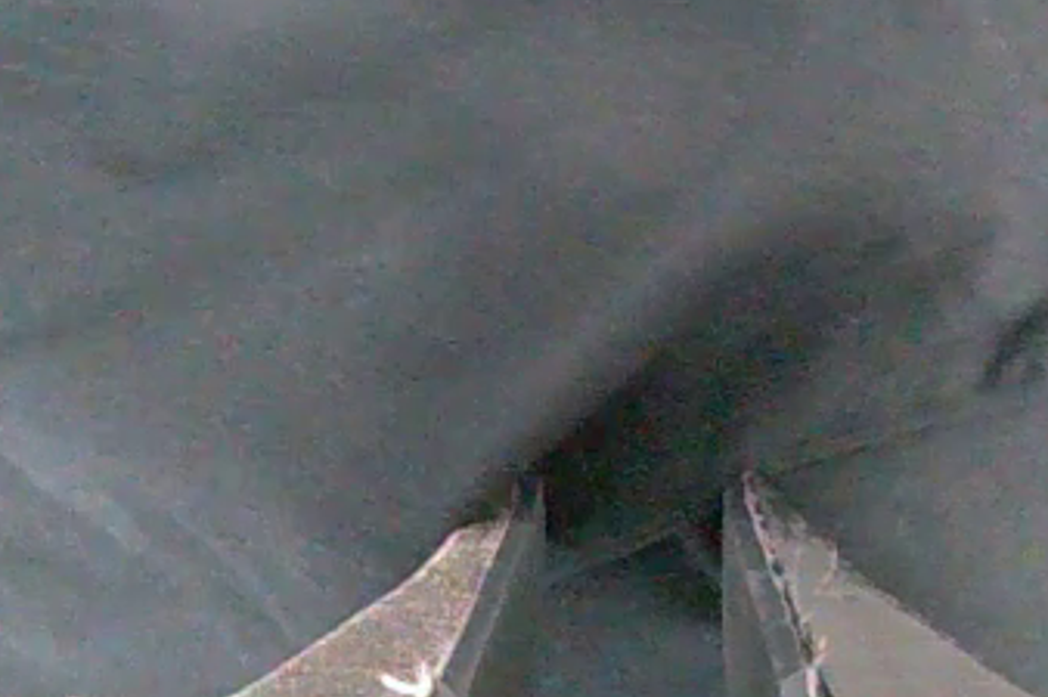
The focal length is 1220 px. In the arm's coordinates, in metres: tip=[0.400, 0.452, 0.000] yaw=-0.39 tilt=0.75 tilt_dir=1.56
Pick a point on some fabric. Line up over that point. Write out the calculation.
Fabric: at (345, 48)
Spot straight below the gripper: (637, 495)
Gap right in the picture ≈ -0.034 m
Gap up in the picture ≈ 0.056 m
Picture right, in the arm's axes = (cos(yaw), sin(yaw)) = (cos(-0.39), sin(-0.39)) = (0.925, -0.380)
Picture up, in the arm's axes = (-sin(yaw), cos(yaw)) = (0.380, 0.925)
Move = gap right × picture right + gap up × picture up = -0.034 × (0.925, -0.380) + 0.056 × (0.380, 0.925) = (-0.010, 0.065) m
New position = tip + move = (0.400, 0.452) + (-0.010, 0.065) = (0.390, 0.517) m
Length of the move = √((-0.010)² + 0.065²) = 0.066 m
Lined up already (within 0.02 m)? 0.066 ≥ 0.02, so no
